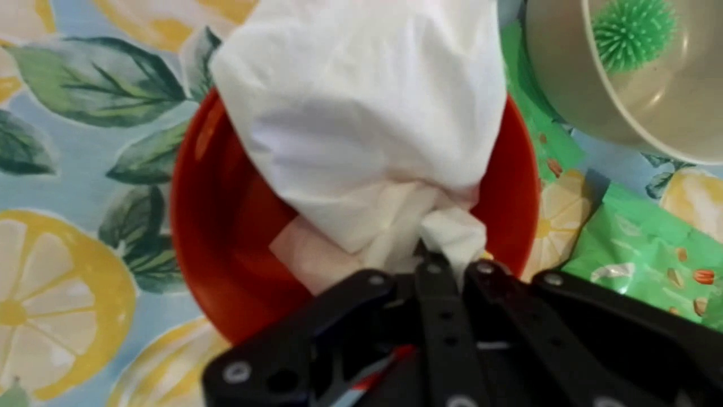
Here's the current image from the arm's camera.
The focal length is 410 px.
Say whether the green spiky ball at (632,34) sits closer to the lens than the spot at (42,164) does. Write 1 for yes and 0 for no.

0

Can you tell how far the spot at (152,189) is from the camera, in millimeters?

About 177 mm from the camera.

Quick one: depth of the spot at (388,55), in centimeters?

I'd say 13.3 cm.

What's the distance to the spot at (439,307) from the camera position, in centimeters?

Around 10.0 cm.

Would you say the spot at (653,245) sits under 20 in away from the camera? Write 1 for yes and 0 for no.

1

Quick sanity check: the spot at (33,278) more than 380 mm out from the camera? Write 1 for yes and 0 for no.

0

